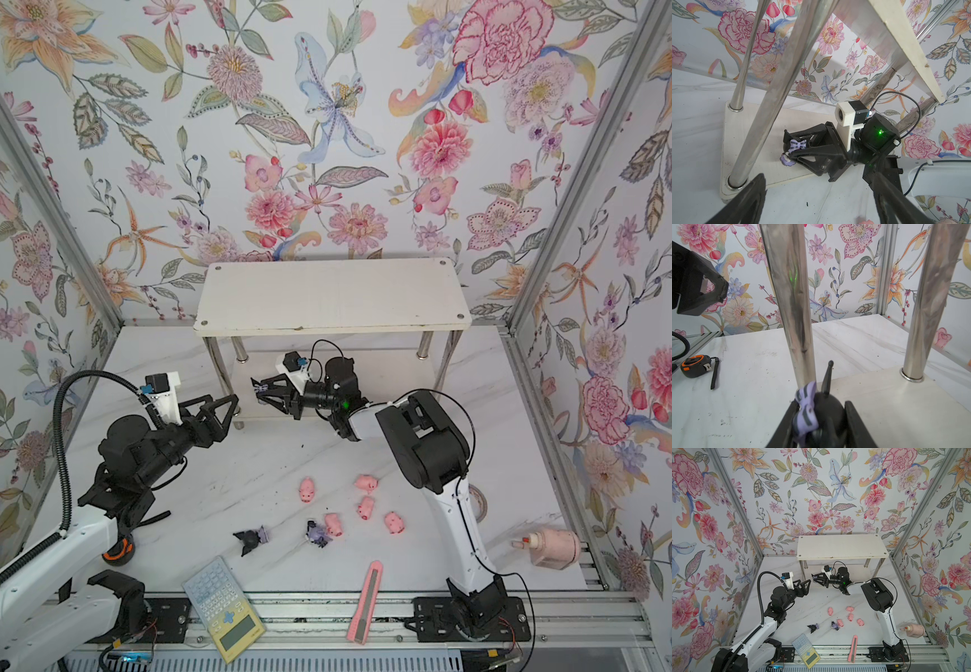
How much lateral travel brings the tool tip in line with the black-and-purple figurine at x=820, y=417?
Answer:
right by 1 mm
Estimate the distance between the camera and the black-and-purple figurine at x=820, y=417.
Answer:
73 mm
